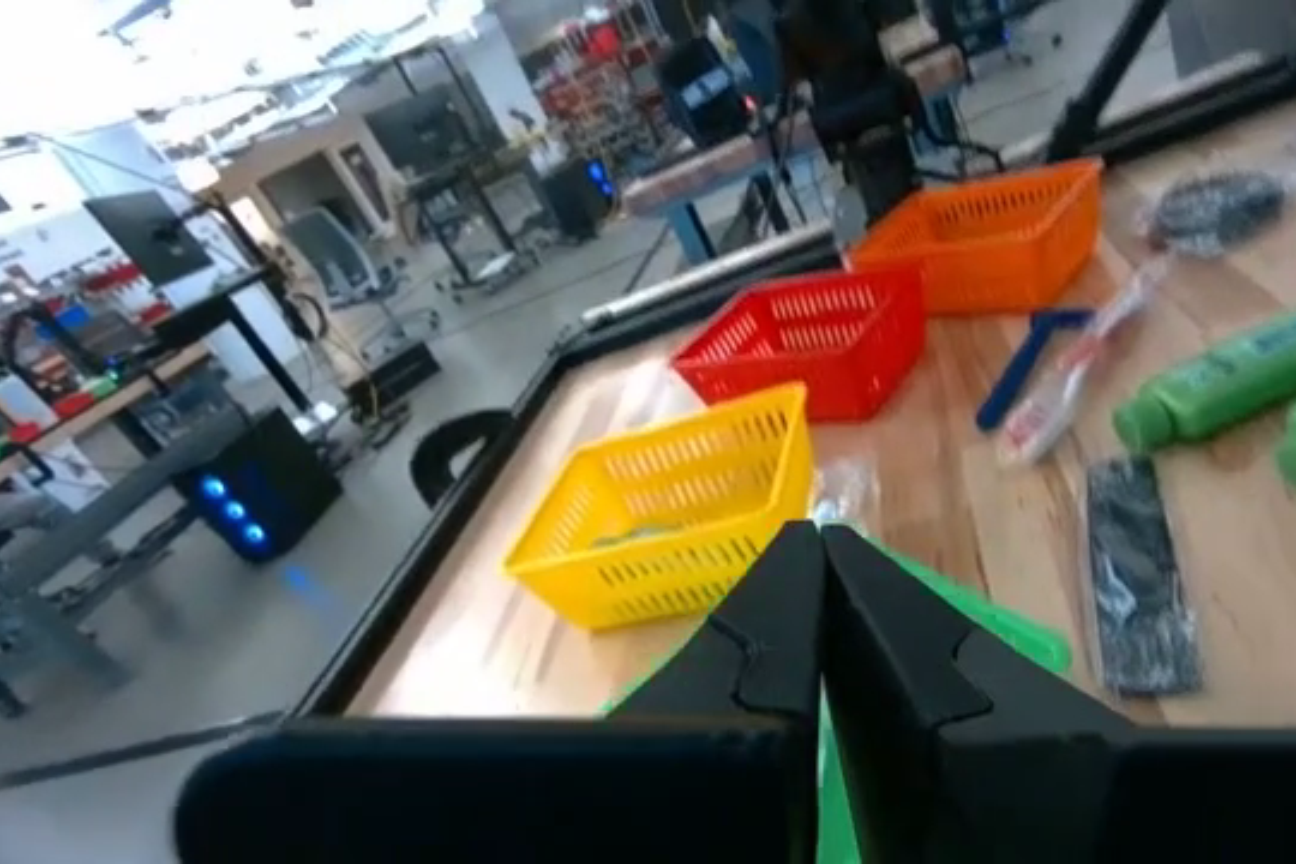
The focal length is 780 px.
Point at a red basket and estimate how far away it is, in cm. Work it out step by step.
Pixel: (824, 327)
Edges: (675, 357), (921, 341)
Size in the image = sqrt((921 - 675)**2 + (357 - 341)**2) = 247 px
Real size ~ 16.6 cm
Distance from the camera = focal length * real size / size in the image = 780 * 16.6 / 247 = 52.4 cm
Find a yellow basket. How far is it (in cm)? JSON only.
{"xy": [675, 495], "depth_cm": 45.7}
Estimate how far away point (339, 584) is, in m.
2.55
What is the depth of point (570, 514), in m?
0.44
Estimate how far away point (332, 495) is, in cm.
322.8
